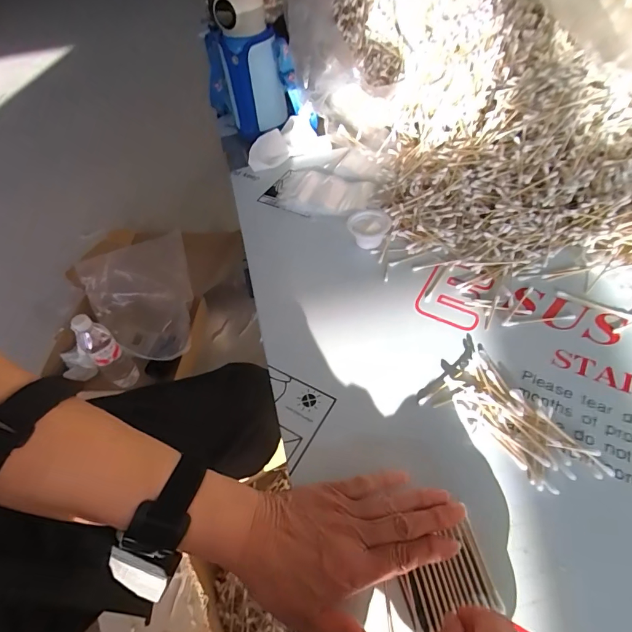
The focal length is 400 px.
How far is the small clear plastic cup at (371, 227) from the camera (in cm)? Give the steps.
Endpoints: (346, 225), (391, 225)
Actual size ≈ 5.8 cm
Size in pixels = 391 - 346 = 45 px
Distance from the camera = focal length × actual size / size in pixels = 400 × 5.8 / 45 = 51.6 cm
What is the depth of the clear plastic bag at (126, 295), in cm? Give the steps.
Endpoints: (130, 244), (166, 360)
Actual size ≈ 30.2 cm
Size in pixels = √((166 - 130)² + (360 - 244)²) = 121 px
Distance from the camera = focal length × actual size / size in pixels = 400 × 30.2 / 121 = 99.8 cm
